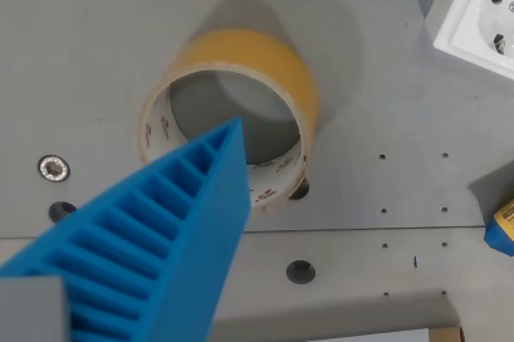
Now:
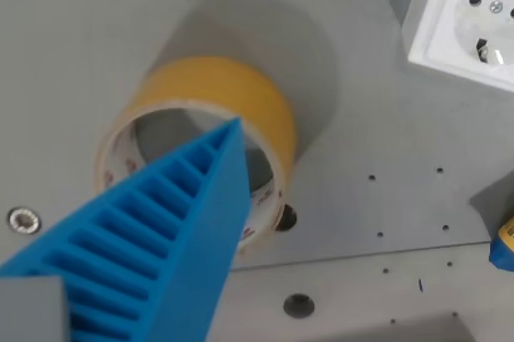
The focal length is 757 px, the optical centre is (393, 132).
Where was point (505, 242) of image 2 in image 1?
[500, 224]
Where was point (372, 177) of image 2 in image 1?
[382, 156]
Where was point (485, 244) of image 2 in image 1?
[479, 228]
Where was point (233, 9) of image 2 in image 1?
out of view
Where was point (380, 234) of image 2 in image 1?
[383, 210]
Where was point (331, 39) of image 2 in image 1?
[359, 24]
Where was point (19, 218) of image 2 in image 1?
[48, 165]
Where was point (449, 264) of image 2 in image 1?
[443, 244]
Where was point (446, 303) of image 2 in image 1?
[437, 281]
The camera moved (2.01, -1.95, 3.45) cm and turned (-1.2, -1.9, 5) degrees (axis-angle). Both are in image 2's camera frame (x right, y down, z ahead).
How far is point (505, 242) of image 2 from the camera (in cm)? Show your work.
Match in image 1: (500, 224)
Lens distortion: small
Without the rotation = (500, 224) rotated by (1.2, 1.9, -5) degrees = (532, 198)
Shift in y = 198 - 242 = -44 px
Pixels from centre = 198 - 132 = 66 px
Depth = (focal length * move down - pixels from centre * move ahead) / shift = (757 * (-1.95) - 66 * 3.45) / (-44) = (-1476.15 - 227.7) / (-44) = -1703.85 / (-44) = 38.7 cm
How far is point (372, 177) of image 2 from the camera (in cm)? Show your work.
Match in image 1: (382, 156)
Lens distortion: small
Without the rotation = (382, 156) rotated by (1.2, 1.9, -5) degrees = (409, 140)
Shift in x = 409 - 372 = 37 px
Pixels from centre = 409 - 393 = 16 px
Depth = (focal length * move right - pixels from centre * move ahead) / shift = (757 * 2.01 - 16 * 3.45) / 37 = (1521.57 - 55.2) / 37 = 1466.37 / 37 = 39.6 cm
